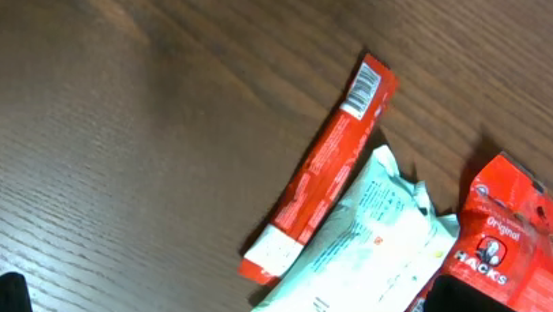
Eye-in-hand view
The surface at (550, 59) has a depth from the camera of 33 cm.
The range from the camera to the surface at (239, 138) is 27 cm.
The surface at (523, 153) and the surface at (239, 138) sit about 20 cm from each other.
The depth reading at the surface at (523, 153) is 33 cm.
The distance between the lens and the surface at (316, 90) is 28 cm.
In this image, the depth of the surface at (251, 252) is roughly 27 cm.
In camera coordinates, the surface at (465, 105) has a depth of 31 cm.
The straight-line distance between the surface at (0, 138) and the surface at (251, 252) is 16 cm.
